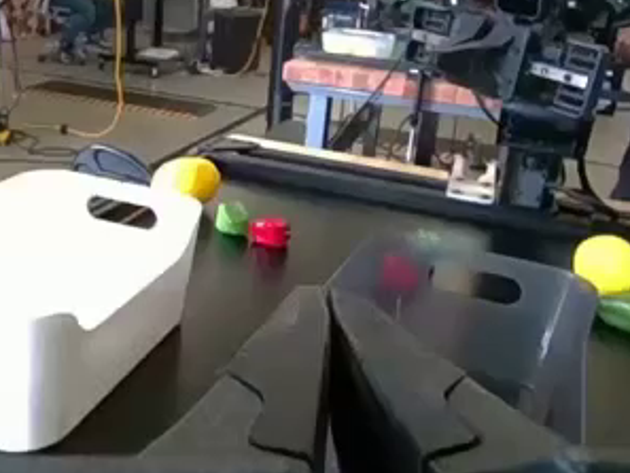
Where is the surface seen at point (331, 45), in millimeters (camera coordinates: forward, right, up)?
(1965, 46, 551)

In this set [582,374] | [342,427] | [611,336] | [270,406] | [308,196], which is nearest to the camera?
[270,406]

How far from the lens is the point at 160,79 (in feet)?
16.44

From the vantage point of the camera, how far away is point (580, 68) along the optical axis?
0.54 metres

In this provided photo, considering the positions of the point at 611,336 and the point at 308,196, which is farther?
the point at 308,196

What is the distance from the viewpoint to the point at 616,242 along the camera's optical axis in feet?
1.91

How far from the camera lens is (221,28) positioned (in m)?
4.82

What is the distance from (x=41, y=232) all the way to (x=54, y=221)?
1.3cm

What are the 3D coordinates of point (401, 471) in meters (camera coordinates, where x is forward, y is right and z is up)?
(0.069, 0.008, -0.023)

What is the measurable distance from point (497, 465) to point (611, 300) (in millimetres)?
533

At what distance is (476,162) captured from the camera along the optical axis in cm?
88.3

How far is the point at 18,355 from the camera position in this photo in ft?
1.01

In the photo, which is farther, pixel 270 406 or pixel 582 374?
pixel 582 374

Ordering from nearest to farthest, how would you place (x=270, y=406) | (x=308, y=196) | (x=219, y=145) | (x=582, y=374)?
(x=270, y=406)
(x=582, y=374)
(x=308, y=196)
(x=219, y=145)

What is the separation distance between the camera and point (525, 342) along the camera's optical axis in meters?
0.44

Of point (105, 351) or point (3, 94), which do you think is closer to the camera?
point (105, 351)

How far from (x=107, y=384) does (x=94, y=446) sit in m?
0.04

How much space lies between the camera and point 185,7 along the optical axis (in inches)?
189.94

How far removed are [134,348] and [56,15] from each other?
4572mm

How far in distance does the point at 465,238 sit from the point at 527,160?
12.1cm

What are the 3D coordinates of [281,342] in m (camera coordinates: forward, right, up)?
(0.084, -0.004, -0.013)

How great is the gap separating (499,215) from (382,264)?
1.092 ft

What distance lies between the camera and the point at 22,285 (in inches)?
18.93
